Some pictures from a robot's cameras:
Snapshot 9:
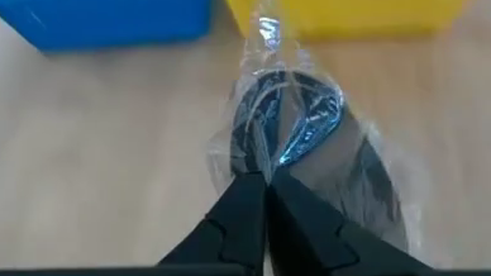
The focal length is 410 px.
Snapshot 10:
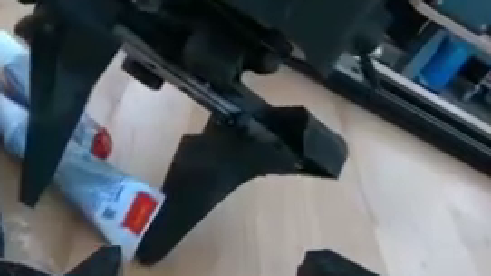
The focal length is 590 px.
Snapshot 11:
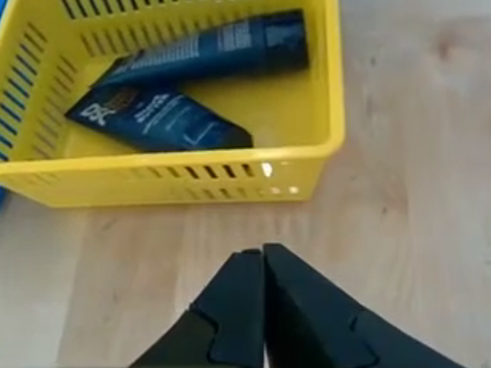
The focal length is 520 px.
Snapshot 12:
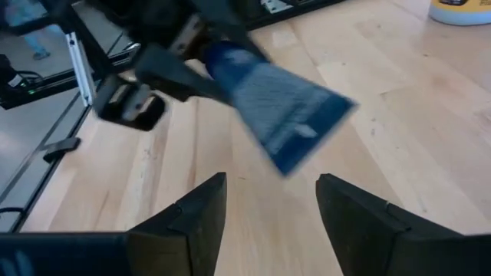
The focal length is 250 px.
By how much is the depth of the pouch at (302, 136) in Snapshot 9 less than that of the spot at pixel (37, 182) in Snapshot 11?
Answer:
7.4 centimeters
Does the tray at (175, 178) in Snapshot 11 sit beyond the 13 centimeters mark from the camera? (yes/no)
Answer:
Yes
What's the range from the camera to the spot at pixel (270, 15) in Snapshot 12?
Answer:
52.0 centimeters
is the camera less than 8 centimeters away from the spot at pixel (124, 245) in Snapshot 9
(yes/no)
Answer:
No
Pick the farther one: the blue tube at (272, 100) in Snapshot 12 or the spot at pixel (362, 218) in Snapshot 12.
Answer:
The blue tube at (272, 100) in Snapshot 12
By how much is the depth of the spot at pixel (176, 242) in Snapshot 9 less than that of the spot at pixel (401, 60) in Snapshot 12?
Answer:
13.9 centimeters
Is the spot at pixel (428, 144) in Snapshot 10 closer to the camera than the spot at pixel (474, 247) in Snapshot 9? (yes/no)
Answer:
No
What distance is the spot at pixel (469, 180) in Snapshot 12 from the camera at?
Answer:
20.4 centimeters
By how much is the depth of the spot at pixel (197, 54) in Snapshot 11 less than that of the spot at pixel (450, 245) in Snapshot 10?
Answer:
20.8 centimeters
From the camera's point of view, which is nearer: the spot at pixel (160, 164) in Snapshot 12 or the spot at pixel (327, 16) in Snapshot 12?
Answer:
The spot at pixel (160, 164) in Snapshot 12
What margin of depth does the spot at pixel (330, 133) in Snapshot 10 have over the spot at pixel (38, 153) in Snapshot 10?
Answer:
5.9 centimeters
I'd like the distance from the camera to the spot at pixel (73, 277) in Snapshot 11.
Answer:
22.4 centimeters
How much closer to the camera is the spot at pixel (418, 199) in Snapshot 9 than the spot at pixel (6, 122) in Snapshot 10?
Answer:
6.0 centimeters
